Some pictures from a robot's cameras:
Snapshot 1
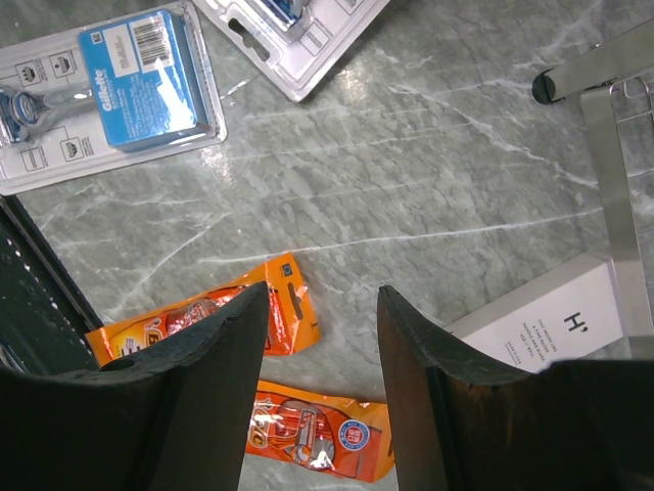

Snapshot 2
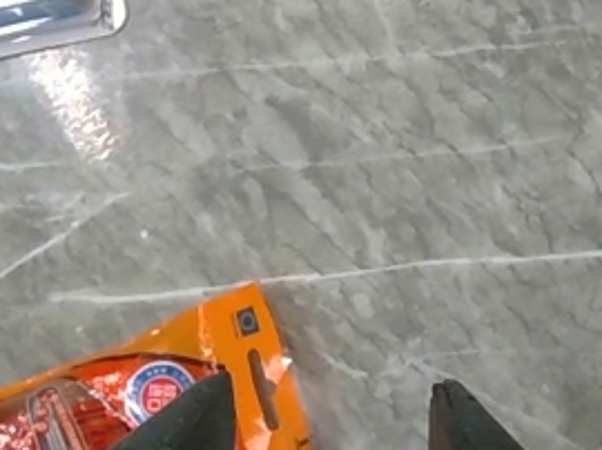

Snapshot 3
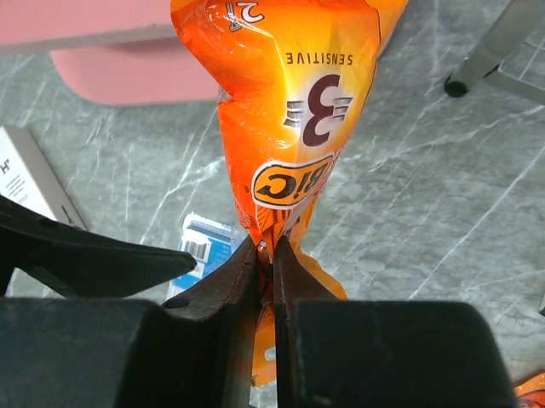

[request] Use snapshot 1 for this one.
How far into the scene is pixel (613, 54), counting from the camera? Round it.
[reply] about 8 inches
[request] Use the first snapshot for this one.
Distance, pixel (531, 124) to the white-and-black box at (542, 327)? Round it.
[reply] about 6 inches
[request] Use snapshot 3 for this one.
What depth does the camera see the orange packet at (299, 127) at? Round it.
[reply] about 4 inches
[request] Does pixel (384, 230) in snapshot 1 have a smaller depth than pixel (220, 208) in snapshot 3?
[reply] yes
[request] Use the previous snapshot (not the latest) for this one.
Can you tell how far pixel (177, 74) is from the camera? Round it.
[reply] about 12 inches
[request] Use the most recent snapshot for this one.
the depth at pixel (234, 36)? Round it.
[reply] about 4 inches
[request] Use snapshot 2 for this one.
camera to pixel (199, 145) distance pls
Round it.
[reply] about 13 inches
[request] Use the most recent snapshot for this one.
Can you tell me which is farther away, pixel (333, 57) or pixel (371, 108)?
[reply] pixel (371, 108)
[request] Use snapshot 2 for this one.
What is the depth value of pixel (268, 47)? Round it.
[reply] about 12 inches
